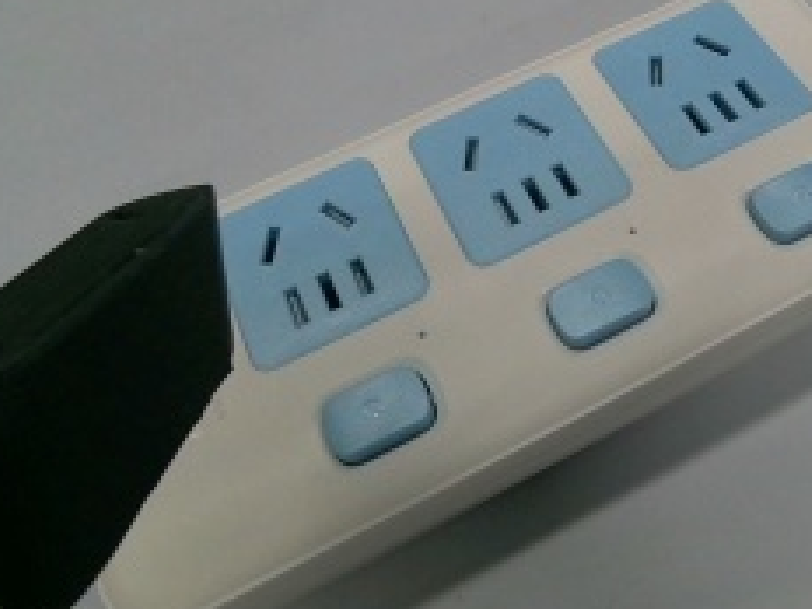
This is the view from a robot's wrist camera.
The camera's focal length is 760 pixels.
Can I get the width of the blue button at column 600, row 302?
1 cm
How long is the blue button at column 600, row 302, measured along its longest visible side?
2 cm
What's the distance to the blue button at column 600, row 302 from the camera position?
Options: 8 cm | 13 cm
13 cm
